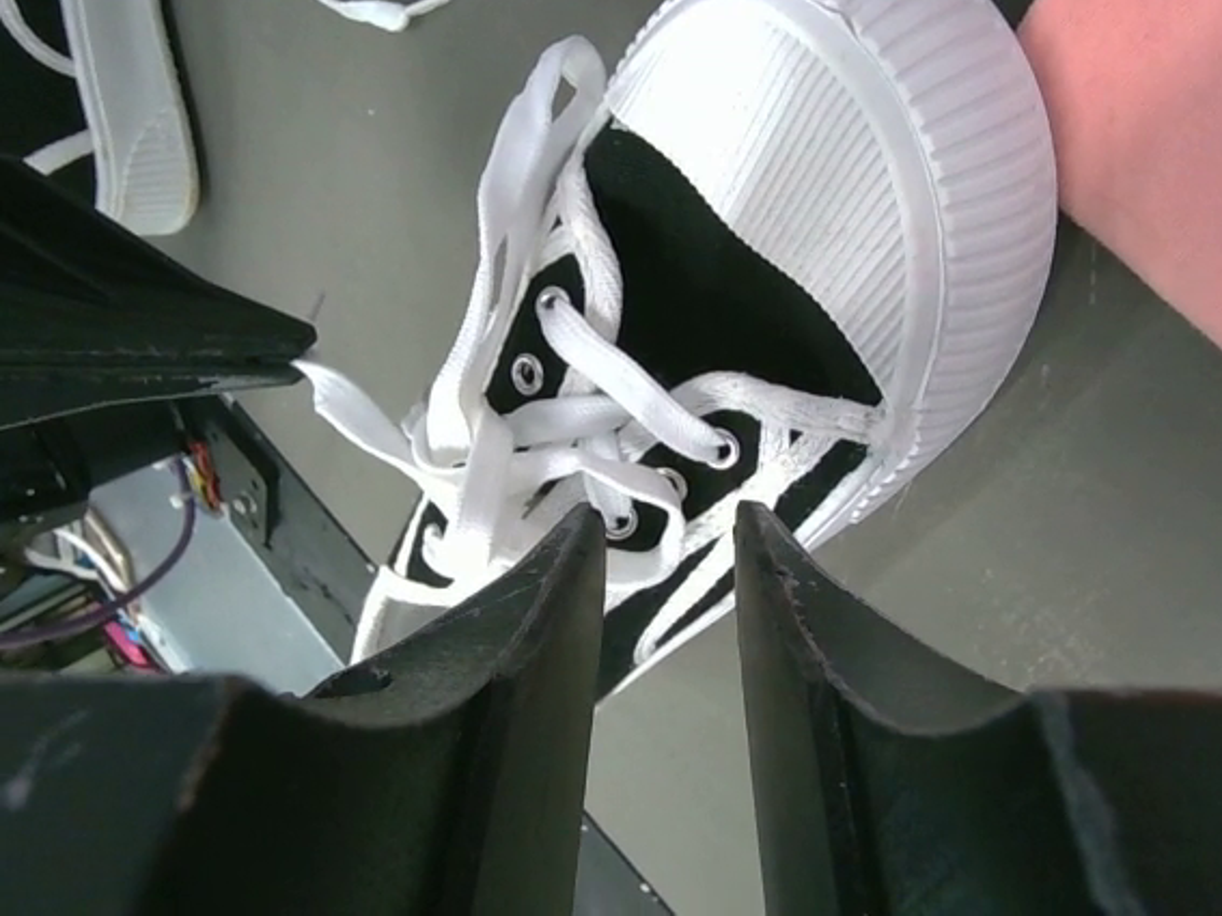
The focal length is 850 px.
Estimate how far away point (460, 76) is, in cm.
23.6
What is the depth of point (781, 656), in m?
0.087
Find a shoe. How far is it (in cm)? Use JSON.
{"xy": [764, 259], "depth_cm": 15.1}
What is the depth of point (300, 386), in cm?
39.1
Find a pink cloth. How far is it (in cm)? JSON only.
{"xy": [1199, 33], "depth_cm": 11.6}
